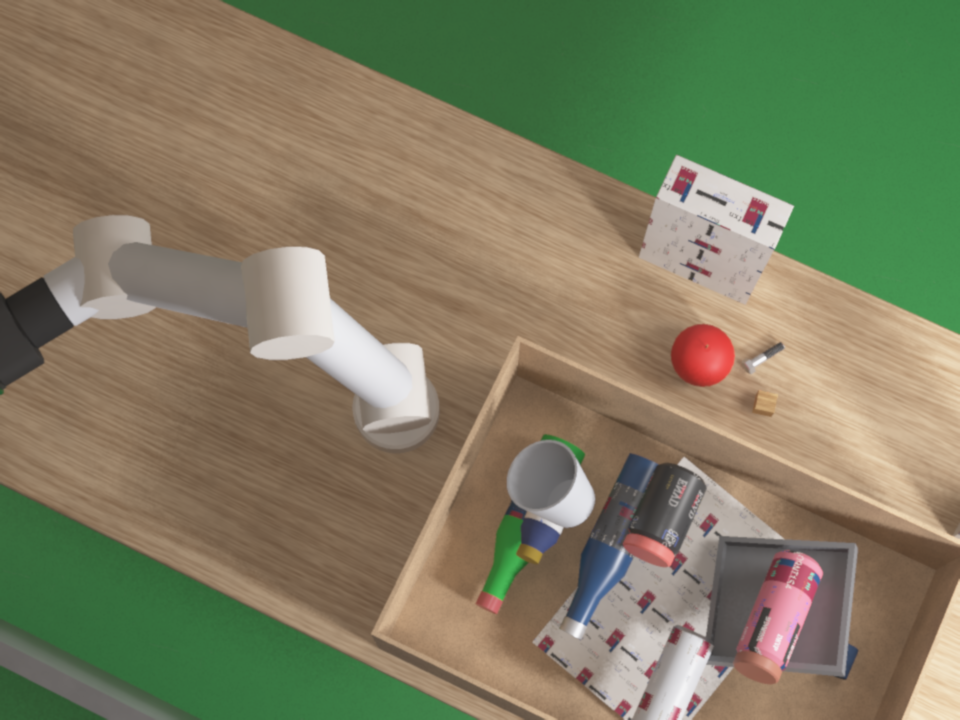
the jar at (664, 514) distance from lens: 2.07 m.
depth reading for the box at (713, 229): 2.14 m.
foreground pick, the spot at (896, 103) vs the cup at (550, 484): The cup at (550, 484).
farther from lens, the spot at (280, 29) or the spot at (926, 638): The spot at (280, 29).
estimated depth of the spot at (627, 496): 2.14 m.
